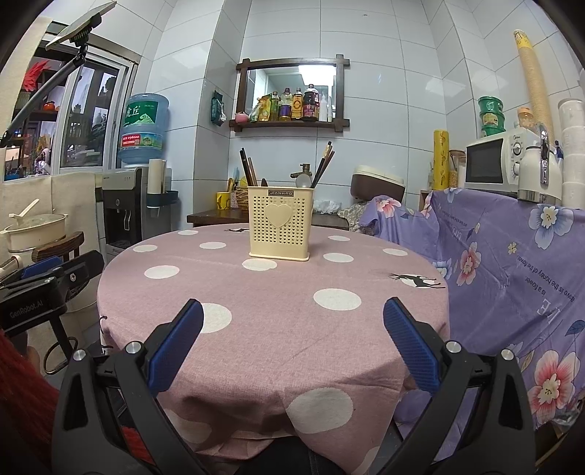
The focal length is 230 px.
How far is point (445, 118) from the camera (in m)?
1.101
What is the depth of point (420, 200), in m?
1.252
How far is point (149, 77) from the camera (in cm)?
98.6
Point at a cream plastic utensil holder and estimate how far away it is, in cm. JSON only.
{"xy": [281, 212], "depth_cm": 46.0}
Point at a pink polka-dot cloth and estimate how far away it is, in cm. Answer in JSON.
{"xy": [293, 350], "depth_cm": 20.7}
